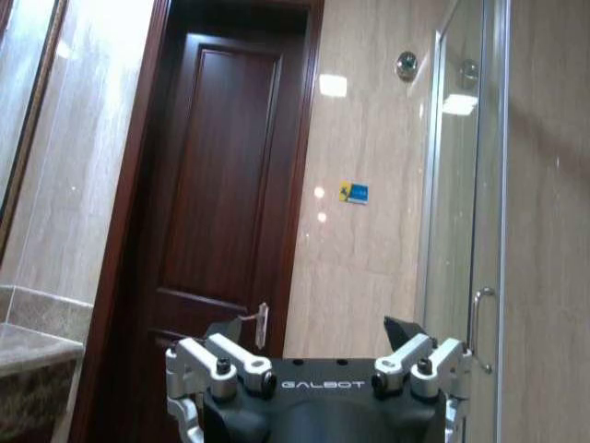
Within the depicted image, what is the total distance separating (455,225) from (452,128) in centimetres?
34.7

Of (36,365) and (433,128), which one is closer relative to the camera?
(36,365)

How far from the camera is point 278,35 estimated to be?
1.535 m

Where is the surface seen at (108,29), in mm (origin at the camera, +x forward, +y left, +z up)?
(1470, 927, 715)

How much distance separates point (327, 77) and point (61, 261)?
1.320 metres

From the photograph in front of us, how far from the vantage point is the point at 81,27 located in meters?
1.479

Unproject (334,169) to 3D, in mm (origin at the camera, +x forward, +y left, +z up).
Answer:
(1297, -156, 178)

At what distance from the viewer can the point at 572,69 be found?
4.349ft

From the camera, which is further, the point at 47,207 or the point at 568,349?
the point at 47,207

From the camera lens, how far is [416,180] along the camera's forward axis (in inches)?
49.95

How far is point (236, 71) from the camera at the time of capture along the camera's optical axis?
151.0cm

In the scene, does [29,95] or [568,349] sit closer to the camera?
[568,349]

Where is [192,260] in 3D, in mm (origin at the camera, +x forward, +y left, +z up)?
(1359, 476, -122)

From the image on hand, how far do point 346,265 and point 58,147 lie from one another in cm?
136.3

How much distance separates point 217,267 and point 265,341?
35.6 cm

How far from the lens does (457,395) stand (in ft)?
0.508

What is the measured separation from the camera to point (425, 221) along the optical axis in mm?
1210

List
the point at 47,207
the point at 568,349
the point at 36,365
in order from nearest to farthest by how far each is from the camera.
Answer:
the point at 36,365 < the point at 568,349 < the point at 47,207

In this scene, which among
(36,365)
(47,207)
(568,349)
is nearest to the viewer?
(36,365)

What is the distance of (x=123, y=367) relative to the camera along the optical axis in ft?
4.252

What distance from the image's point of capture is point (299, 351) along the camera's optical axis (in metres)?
1.178

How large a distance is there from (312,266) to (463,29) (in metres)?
0.933

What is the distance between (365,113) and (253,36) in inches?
26.16
